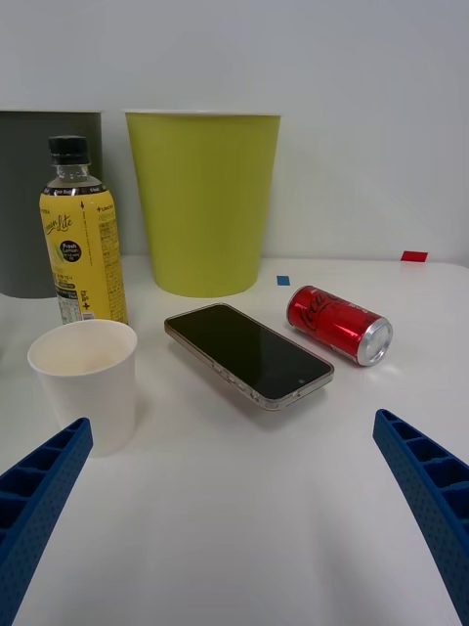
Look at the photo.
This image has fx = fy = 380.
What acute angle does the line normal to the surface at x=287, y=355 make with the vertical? 1°
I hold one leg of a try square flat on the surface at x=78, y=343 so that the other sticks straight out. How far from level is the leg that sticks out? 11°
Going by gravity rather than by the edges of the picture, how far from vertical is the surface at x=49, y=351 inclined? 21°
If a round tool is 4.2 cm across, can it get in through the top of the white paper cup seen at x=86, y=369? yes
